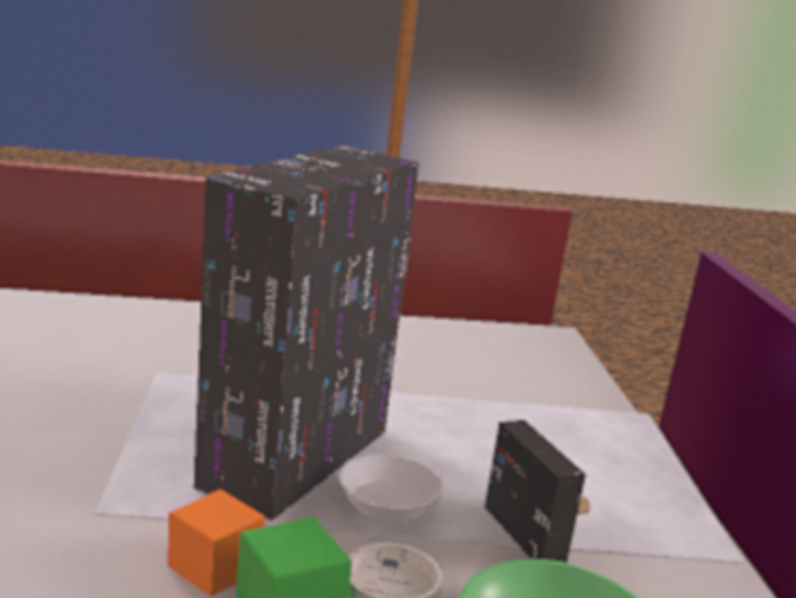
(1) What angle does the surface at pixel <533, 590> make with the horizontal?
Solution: Roughly 38 deg
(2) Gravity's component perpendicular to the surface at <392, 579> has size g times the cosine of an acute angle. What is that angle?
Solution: Roughly 0 deg
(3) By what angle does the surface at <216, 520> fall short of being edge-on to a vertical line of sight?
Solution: Roughly 90 deg
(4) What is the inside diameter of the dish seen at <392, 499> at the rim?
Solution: Roughly 8.1 cm
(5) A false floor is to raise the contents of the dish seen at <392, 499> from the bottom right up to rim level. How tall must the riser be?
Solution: Roughly 1.9 cm
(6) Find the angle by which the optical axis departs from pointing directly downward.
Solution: Roughly 71 deg
